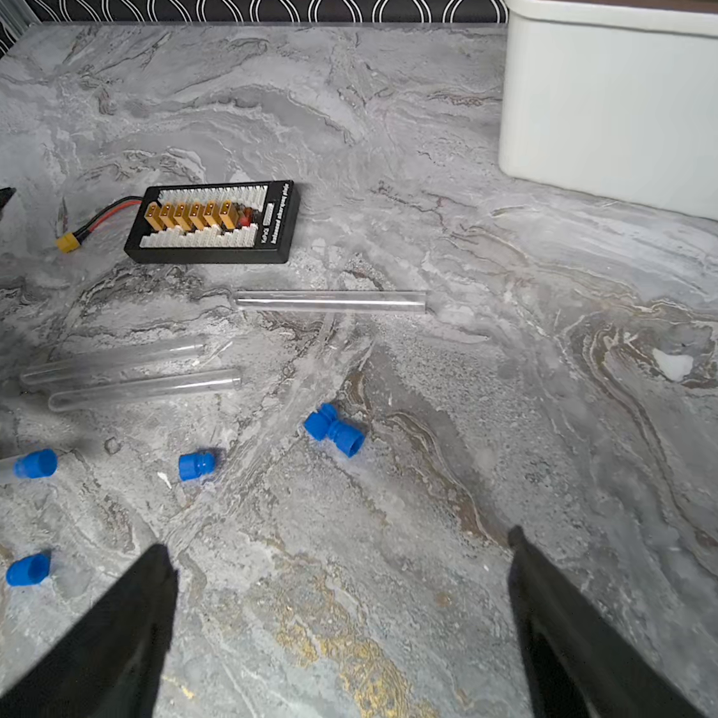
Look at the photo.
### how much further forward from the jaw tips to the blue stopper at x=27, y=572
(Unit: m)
About 0.110 m, forward only.

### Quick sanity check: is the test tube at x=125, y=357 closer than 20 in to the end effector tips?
yes

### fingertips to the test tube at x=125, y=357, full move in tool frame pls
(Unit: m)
The gripper should go 0.177 m to the left, 0.083 m down and 0.228 m forward.

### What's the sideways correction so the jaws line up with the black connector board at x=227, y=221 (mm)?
About 101 mm to the left.

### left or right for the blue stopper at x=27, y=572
The blue stopper at x=27, y=572? left.

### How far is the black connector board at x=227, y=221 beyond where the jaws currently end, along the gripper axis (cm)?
The black connector board at x=227, y=221: 28.8 cm.

